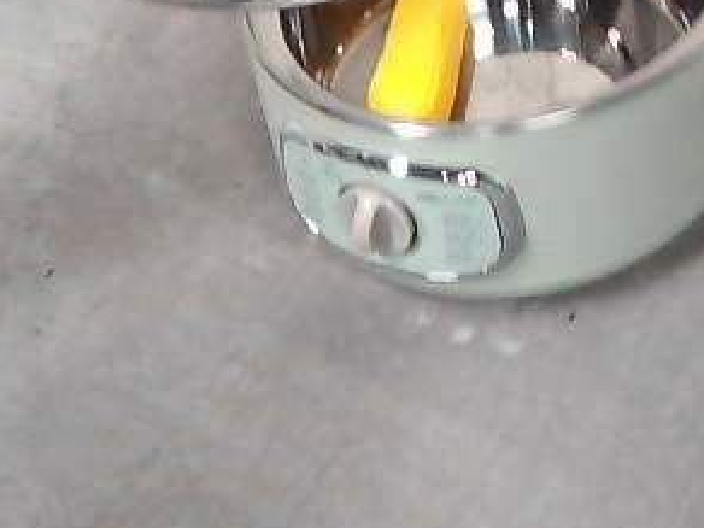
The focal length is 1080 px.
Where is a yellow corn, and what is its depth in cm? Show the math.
Position in the image: (418, 71)
Edge pixels: (390, 30), (465, 47)
Apparent size = √((465 − 390)² + (47 − 30)²) = 77 px
Real size ≈ 3.8 cm
Distance = focal length × real size / apparent size = 1080 × 3.8 / 77 = 53.3 cm
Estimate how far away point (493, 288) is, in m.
0.515
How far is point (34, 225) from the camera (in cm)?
65.2
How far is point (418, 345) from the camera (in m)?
0.549
